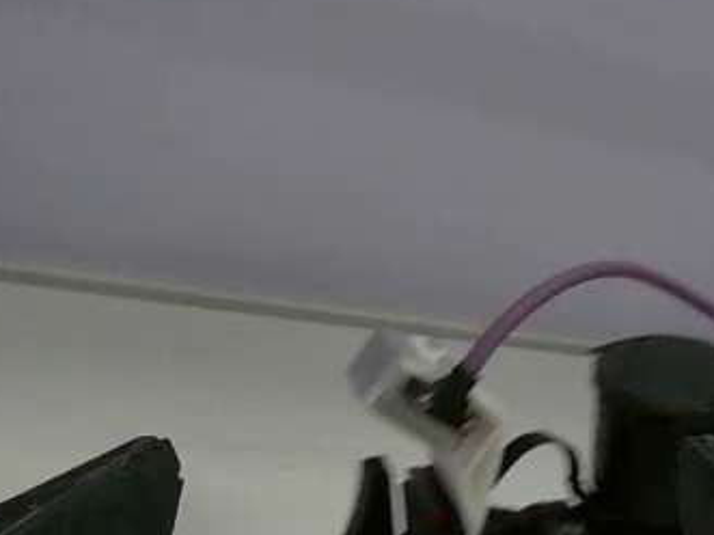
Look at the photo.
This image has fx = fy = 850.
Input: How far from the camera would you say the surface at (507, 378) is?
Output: Looks like 797 mm.
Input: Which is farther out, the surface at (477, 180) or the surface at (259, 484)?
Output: I'd go with the surface at (477, 180).
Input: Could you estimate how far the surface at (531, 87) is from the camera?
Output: That's 741 mm.
